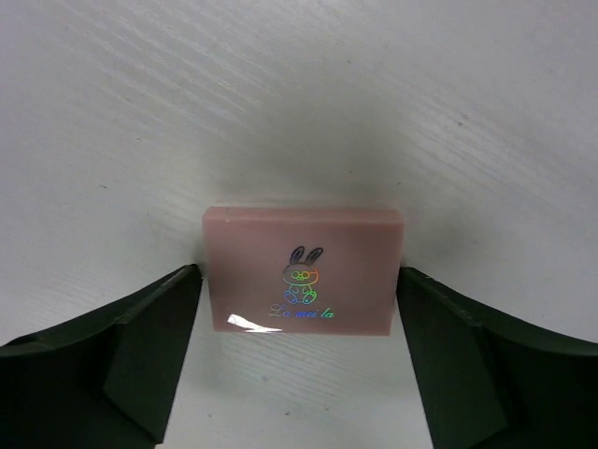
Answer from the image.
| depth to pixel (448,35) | 11 centimeters |
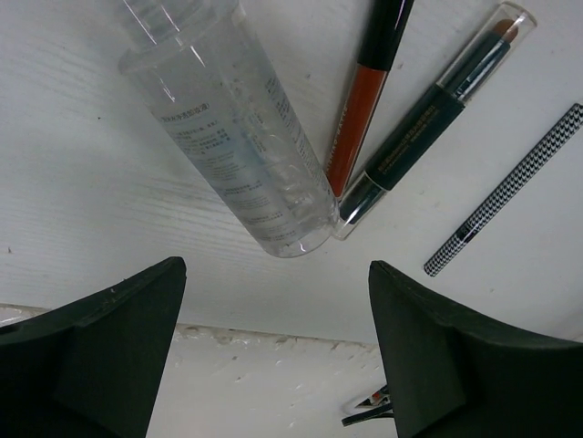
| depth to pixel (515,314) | 35 centimeters |
